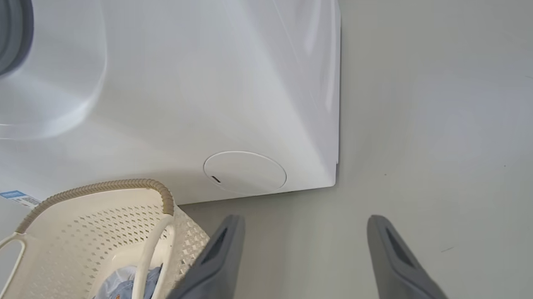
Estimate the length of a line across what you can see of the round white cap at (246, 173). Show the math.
Actual span ≈ 10.4 cm
Edges: (204, 170), (286, 176)
Span in the image = √((286 − 204)² + (176 − 170)²) = 82 px
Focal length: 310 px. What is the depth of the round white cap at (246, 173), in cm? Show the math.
Depth = focal length × actual span / span in the image = 310 × 10.4 / 82 = 39.3 cm
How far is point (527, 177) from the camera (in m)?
0.337
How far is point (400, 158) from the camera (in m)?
0.405
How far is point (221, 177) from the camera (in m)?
0.402
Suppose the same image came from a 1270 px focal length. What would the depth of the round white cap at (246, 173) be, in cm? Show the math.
Depth = focal length × actual span / span in the image = 1270 × 10.4 / 82 = 161.1 cm
